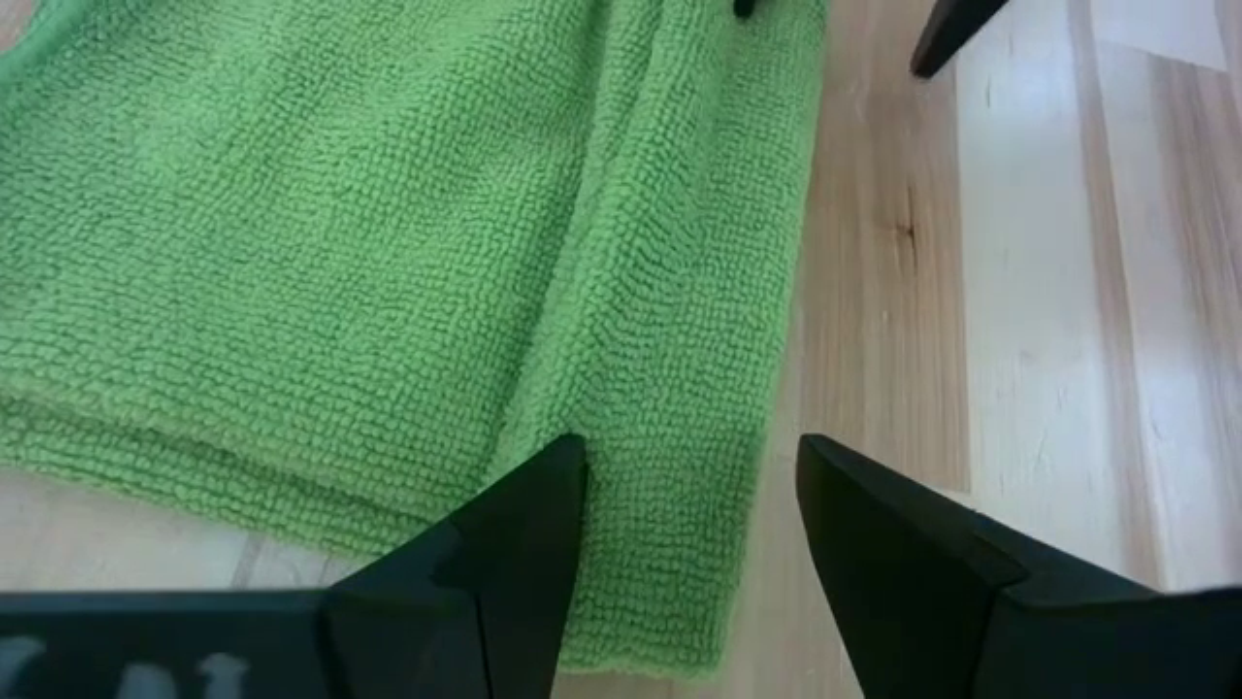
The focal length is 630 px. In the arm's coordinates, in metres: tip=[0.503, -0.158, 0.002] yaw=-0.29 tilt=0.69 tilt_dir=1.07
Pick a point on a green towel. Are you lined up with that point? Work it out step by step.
Green towel: at (398, 224)
Going straight down, the gripper lands at: (680, 468)
Error right in the image ≈ -0.055 m
Error up in the image ≈ 0.049 m
Image right, in the arm's axes = (cos(yaw), sin(yaw)) = (cos(-0.29), sin(-0.29)) = (0.958, -0.286)
Image up, in the arm's axes = (-sin(yaw), cos(yaw)) = (0.286, 0.958)
Move = error right · image right + error up · image up = -0.055 · (0.958, -0.286) + 0.049 · (0.286, 0.958) = (-0.039, 0.063) m
Target = tip + move = (0.503, -0.158) + (-0.039, 0.063) = (0.464, -0.095) m
Distance to move = √((-0.039)² + 0.063²) = 0.074 m
Lined up (within 0.02 m)? 0.074 ≥ 0.02, so no
